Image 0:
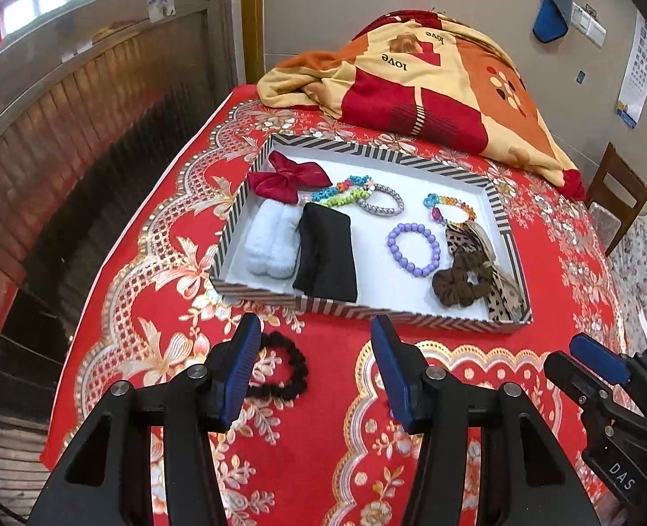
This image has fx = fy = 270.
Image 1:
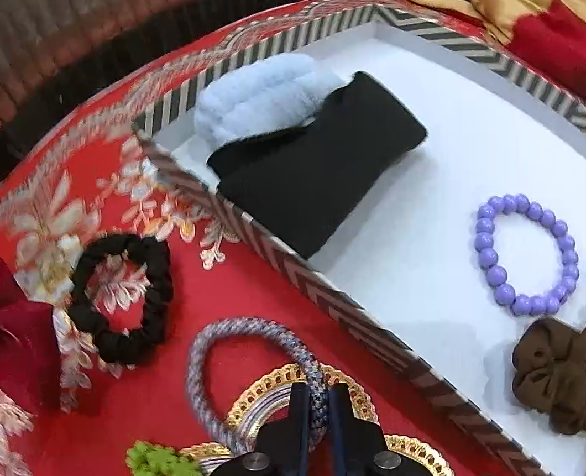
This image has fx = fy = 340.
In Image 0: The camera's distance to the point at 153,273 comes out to 9.9 in.
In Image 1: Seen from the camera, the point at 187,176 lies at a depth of 5.5 in.
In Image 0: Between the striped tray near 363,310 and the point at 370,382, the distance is 2.6 in.
